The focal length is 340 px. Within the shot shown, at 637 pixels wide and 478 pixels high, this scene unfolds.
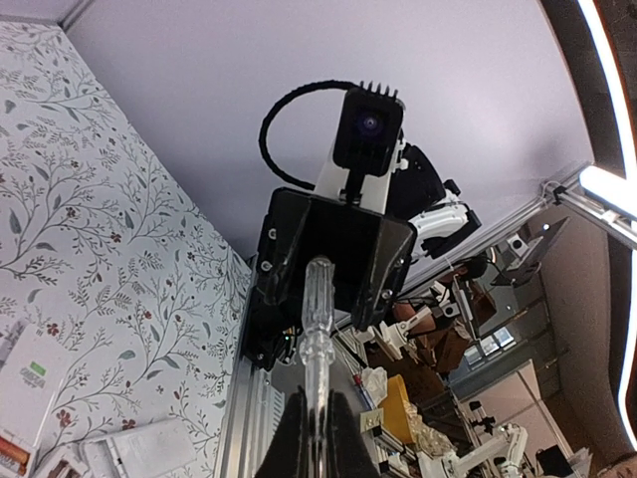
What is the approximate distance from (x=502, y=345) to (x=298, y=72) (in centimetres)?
515.7

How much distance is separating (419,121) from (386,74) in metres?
0.12

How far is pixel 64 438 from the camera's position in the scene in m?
0.20

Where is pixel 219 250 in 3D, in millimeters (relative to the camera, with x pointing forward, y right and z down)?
(657, -191, 32)

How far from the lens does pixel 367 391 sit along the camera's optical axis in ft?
2.83

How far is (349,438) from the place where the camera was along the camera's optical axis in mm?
68

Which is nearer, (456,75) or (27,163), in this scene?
(27,163)

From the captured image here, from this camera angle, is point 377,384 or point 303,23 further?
point 377,384

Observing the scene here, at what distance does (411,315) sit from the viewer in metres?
1.50

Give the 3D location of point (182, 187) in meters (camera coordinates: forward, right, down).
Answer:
(0.697, -0.289, -0.101)

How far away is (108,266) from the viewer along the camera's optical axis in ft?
1.22

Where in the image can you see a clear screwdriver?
(318, 314)

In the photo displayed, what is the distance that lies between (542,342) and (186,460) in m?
5.64

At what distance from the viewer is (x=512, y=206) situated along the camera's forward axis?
0.77m

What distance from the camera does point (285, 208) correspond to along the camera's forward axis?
193mm

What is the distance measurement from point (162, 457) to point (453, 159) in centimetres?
75.6

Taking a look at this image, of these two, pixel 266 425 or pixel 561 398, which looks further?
pixel 561 398

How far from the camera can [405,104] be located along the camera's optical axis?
65.8cm
